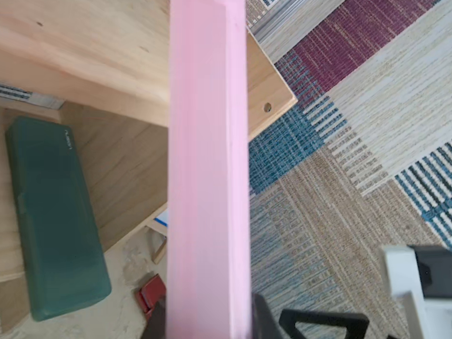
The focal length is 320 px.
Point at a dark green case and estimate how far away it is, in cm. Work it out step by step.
Location: (60, 241)
Endpoints: (45, 121), (72, 310)
Size in pixels = √((72 − 45)² + (310 − 121)²) = 191 px
Real size ≈ 19.4 cm
Depth = focal length × real size / size in pixels = 320 × 19.4 / 191 = 32.5 cm
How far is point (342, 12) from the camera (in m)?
0.693
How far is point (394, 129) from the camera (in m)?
0.610
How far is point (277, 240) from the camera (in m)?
0.709
